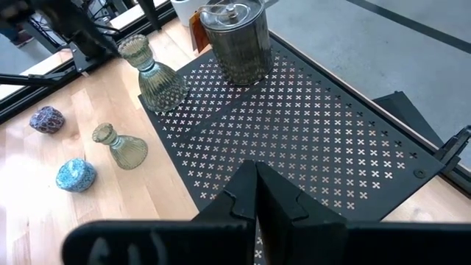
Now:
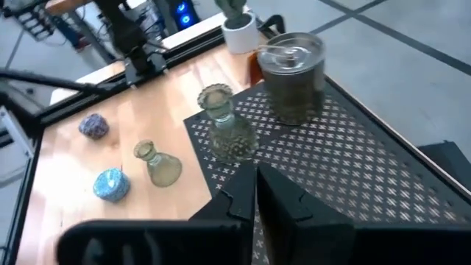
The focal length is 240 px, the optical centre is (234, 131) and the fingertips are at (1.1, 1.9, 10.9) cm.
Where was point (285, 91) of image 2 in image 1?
[231, 50]
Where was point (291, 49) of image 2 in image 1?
[232, 5]
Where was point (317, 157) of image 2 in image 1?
[278, 120]
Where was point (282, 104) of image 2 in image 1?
[231, 65]
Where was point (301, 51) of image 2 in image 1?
[242, 7]
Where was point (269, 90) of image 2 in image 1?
[217, 52]
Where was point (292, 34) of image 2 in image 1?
out of view
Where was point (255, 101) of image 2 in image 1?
[208, 68]
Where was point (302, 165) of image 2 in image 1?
[266, 130]
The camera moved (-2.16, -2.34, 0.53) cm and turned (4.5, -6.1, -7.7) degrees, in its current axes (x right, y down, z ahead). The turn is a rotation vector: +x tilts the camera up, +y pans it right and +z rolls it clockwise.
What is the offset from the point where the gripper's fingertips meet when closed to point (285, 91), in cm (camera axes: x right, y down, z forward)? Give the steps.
Same point in image 1: (231, 50)
Lens distortion: small
Corrected for the turn = (231, 50) rotated by (-4.5, 6.1, 7.7) degrees = (266, 72)
Parallax in x = 266 - 285 = -19 px
Pixels from centre = 266 - 234 = 32 px
Depth = (focal length × move right - pixels from centre × move ahead) / parallax = (240 × (-2.16) - 32 × 0.53) / (-19) = (-518.4 - 16.96) / (-19) = -535.36 / (-19) = 28.2 cm
Right of the camera = (x - centre x) × depth / focal length = (285 - 234) × 28.2 / 240 = 6.0 cm
Down from the camera = (y - centre y) × depth / focal length = (91 - 131) × 28.2 / 240 = -4.7 cm
Offset = (right, down, depth) - fingertips = (6.0, -4.7, 28.2) - (1.1, 1.9, 10.9) = (4.9, -6.6, 17.3) cm
Between the fingers? no
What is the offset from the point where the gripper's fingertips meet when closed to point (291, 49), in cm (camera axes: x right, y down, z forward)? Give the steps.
Same point in image 1: (232, 5)
Lens distortion: small
Corrected for the turn = (232, 5) rotated by (-4.5, 6.1, 7.7) degrees = (272, 30)
Parallax in x = 272 - 291 = -19 px
Pixels from centre = 272 - 234 = 38 px
Depth = (focal length × move right - pixels from centre × move ahead) / parallax = (240 × (-2.16) - 38 × 0.53) / (-19) = (-518.4 - 20.14) / (-19) = -538.54 / (-19) = 28.3 cm
Right of the camera = (x - centre x) × depth / focal length = (291 - 234) × 28.3 / 240 = 6.7 cm
Down from the camera = (y - centre y) × depth / focal length = (49 - 131) × 28.3 / 240 = -9.7 cm
Offset = (right, down, depth) - fingertips = (6.7, -9.7, 28.3) - (1.1, 1.9, 10.9) = (5.6, -11.6, 17.4) cm
Between the fingers? no
